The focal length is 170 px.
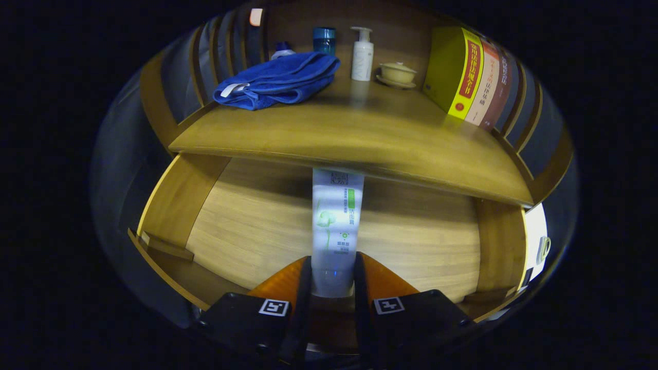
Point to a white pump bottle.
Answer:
[362, 54]

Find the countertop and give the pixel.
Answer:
(354, 133)

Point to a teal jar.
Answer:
(324,40)

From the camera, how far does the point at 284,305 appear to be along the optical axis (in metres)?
0.060

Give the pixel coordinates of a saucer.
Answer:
[396,84]

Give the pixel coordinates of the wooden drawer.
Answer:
(247, 226)

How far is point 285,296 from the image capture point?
0.243 ft

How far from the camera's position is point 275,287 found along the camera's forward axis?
0.083 m

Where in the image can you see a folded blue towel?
(277, 79)
